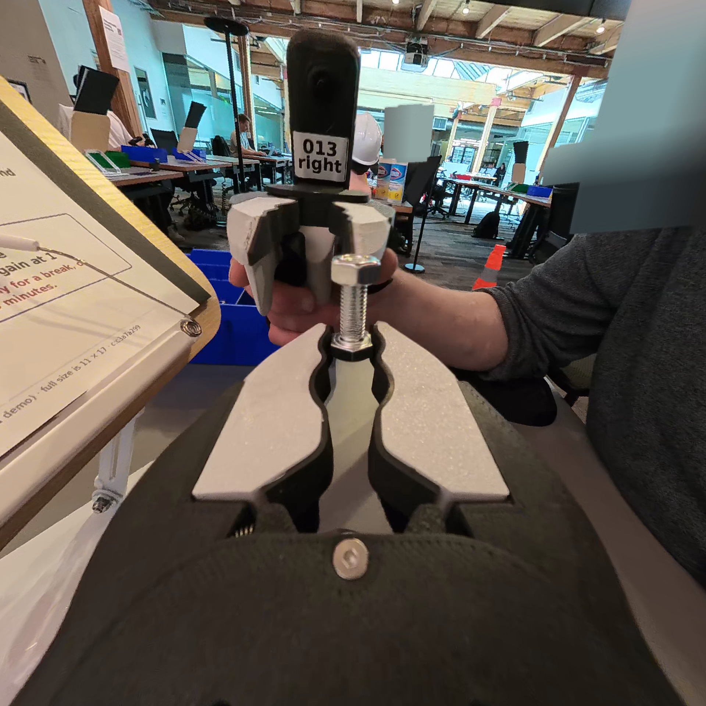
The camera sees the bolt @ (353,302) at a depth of 107 mm.
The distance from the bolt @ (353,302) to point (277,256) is 102 mm.
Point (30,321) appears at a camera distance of 128 mm.
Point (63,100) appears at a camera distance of 4435 mm.
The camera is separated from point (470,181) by 4955 mm.
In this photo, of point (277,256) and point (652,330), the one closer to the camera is point (277,256).
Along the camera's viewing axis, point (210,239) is 3278 mm out.
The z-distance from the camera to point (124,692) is 37 mm.
